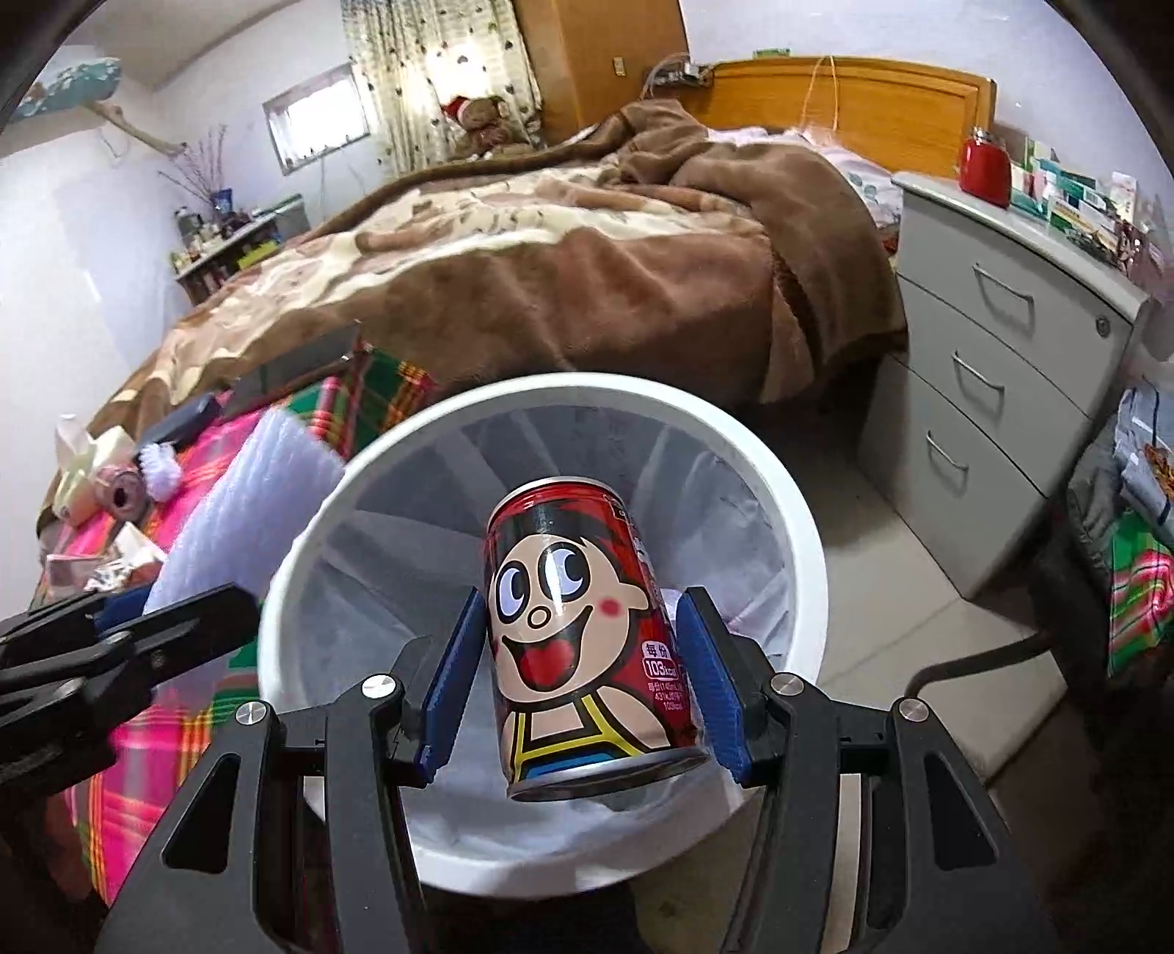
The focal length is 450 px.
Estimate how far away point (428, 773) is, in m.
0.06
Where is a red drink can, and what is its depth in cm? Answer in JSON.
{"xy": [580, 624], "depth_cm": 9.7}
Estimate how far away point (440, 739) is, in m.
0.07
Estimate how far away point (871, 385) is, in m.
0.64
